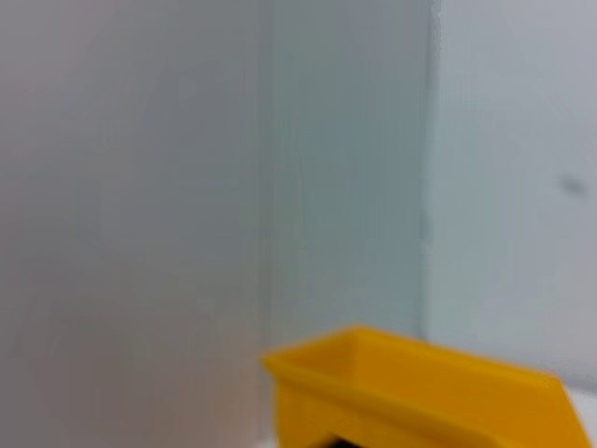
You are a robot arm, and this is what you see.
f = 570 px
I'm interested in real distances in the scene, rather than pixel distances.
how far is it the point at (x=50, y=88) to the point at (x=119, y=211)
9.5 cm
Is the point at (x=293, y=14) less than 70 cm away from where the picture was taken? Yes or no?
yes
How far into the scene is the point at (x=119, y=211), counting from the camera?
41.0 cm
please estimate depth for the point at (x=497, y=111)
81.5 cm
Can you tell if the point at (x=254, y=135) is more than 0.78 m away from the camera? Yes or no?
no
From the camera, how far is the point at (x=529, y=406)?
44.2 cm
